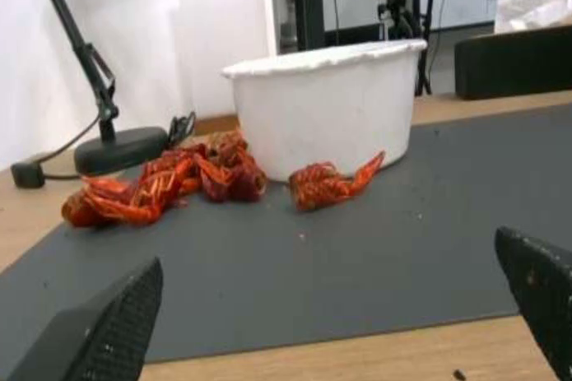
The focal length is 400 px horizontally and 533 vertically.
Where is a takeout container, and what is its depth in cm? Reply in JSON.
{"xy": [335, 104], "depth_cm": 36.6}
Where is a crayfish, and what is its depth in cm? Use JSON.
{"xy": [220, 169], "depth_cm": 41.9}
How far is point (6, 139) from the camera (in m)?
0.793
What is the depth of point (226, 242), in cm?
31.3
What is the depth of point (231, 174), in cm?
38.2
